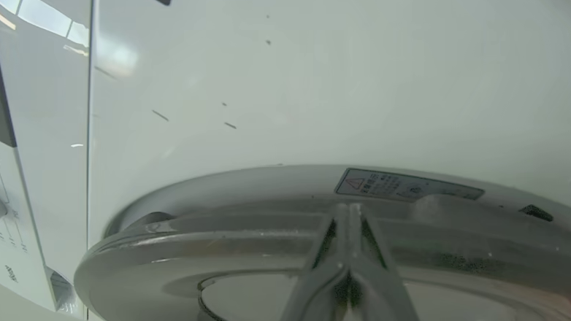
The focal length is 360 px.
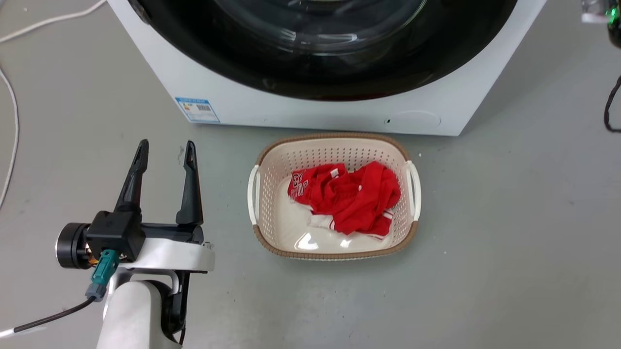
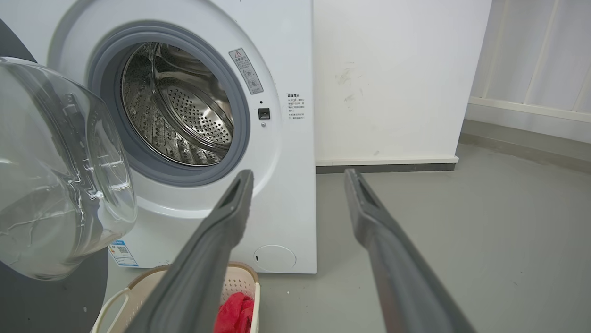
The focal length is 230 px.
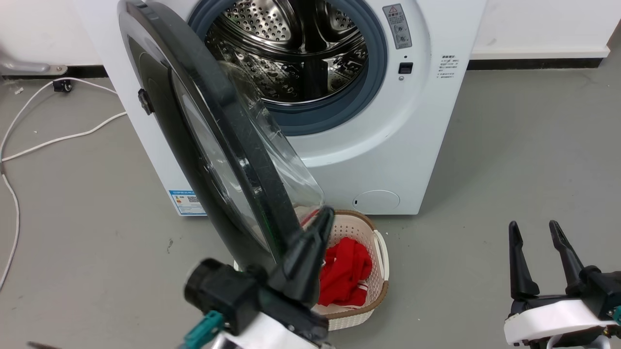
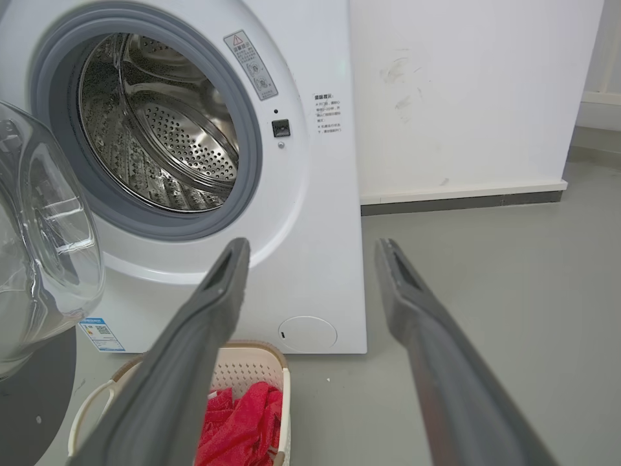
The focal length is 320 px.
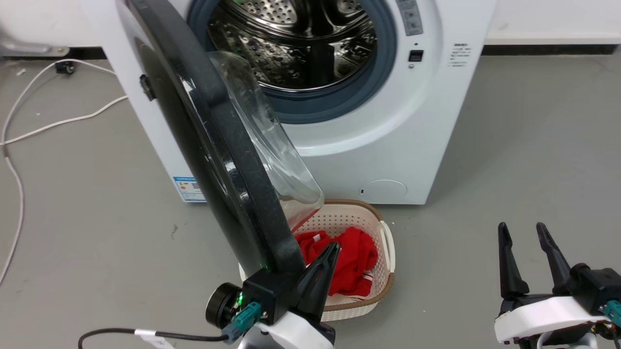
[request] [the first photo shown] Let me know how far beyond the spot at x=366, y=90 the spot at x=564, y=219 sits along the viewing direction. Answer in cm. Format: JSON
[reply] {"value_cm": 2.5}
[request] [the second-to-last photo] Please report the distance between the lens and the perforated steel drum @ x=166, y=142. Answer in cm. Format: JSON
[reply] {"value_cm": 84.9}
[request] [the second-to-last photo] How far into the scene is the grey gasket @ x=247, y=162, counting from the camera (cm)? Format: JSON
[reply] {"value_cm": 46.0}
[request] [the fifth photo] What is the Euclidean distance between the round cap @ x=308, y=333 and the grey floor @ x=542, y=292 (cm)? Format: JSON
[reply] {"value_cm": 56.8}
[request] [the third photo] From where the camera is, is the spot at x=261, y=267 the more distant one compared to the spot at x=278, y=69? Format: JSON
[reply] {"value": true}
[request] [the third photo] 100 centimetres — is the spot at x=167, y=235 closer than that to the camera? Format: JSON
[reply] {"value": true}
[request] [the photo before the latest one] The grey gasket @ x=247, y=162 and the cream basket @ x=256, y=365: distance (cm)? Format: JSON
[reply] {"value_cm": 35.4}
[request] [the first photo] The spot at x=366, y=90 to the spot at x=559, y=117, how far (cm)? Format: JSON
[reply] {"value_cm": 8.6}
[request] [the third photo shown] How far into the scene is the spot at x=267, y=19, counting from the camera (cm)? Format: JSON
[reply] {"value_cm": 36.9}
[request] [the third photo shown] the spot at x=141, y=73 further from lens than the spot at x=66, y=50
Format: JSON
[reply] {"value": true}
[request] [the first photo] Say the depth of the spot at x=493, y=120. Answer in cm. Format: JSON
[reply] {"value_cm": 15.3}
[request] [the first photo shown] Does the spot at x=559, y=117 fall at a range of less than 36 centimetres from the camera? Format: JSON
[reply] {"value": true}
